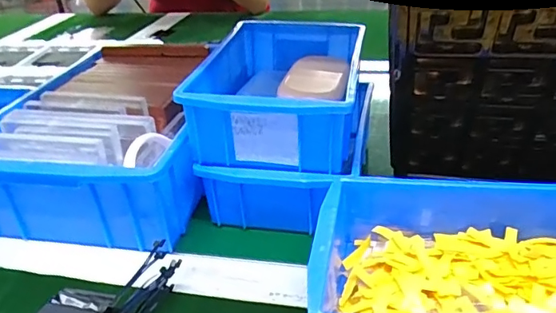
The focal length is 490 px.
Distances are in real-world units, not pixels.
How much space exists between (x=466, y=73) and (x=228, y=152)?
18.1cm

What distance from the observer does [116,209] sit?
37.9 cm

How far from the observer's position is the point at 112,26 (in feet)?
3.318

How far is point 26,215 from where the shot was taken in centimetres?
40.5

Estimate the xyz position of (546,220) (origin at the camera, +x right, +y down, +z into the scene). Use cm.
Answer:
(18.6, 4.4, 33.8)

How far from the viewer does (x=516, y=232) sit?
1.106ft

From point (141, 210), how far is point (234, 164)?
79 mm

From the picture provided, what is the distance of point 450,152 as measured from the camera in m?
0.420

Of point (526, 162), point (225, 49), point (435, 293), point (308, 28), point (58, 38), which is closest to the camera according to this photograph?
point (435, 293)

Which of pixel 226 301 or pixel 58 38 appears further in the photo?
pixel 58 38

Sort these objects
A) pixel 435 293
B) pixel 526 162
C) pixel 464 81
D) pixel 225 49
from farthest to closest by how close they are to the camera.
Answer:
1. pixel 225 49
2. pixel 526 162
3. pixel 464 81
4. pixel 435 293

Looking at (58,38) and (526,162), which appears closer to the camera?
(526,162)

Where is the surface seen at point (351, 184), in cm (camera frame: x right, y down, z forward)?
(5.3, 2.0, 35.0)

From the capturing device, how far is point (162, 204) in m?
0.373

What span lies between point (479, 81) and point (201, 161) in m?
0.212

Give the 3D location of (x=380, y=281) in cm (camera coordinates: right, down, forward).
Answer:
(6.5, 8.0, 31.2)

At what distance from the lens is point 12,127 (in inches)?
17.25

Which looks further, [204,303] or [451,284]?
[204,303]

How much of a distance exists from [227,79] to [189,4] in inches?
27.66

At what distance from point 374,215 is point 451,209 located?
0.055 meters

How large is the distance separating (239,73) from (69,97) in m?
0.168

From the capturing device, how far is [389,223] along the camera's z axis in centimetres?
36.4

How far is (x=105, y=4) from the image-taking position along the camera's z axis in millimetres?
1045
